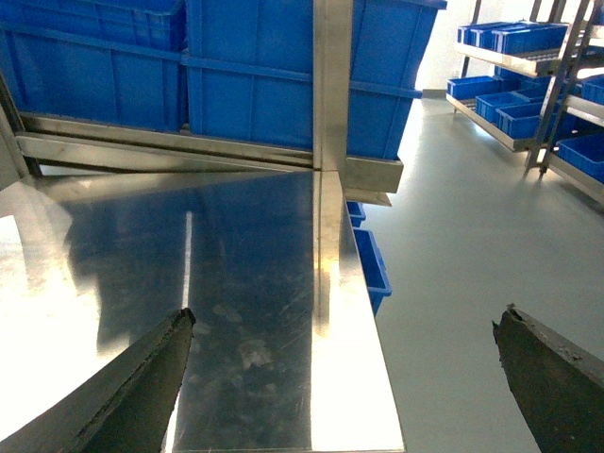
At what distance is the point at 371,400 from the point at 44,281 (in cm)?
40.3

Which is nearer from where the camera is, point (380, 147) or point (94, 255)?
point (94, 255)

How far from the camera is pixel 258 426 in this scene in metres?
0.294

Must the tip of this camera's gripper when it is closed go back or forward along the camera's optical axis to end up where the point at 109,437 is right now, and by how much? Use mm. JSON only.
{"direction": "back", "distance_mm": 31}

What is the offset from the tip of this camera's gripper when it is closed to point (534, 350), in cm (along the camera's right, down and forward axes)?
(4.1, 0.3, -2.0)

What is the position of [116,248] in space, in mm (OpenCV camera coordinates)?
(-261, 20, 516)

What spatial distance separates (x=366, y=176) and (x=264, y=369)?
1.855 feet

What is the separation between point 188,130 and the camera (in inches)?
33.19

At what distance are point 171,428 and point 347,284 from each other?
0.778 ft

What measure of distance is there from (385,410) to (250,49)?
66.6 centimetres

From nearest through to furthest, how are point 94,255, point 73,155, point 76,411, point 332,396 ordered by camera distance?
point 76,411 → point 332,396 → point 94,255 → point 73,155

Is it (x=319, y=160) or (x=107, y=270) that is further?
(x=319, y=160)

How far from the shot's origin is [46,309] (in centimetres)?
41.0

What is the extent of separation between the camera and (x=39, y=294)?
16.97 inches

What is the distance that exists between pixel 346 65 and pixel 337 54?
25 millimetres

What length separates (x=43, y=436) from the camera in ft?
0.205

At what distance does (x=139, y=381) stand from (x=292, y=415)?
0.252 meters

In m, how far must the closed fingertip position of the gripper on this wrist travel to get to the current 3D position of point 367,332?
0.293

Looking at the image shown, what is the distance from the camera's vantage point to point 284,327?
1.271 ft

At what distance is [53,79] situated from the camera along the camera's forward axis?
2.575ft

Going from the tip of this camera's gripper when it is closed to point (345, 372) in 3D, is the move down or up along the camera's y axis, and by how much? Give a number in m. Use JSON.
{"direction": "down", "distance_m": 0.101}

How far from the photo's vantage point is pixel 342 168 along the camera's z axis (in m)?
0.751

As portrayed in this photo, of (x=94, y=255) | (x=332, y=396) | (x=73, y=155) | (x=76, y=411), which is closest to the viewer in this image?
(x=76, y=411)

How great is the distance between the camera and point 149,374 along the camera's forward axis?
0.268 feet

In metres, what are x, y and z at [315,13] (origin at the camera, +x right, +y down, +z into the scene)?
(0.014, -0.363, 0.617)

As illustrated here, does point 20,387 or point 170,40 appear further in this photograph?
point 170,40

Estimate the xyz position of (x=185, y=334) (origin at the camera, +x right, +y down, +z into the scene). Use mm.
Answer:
(-32, 27, 100)
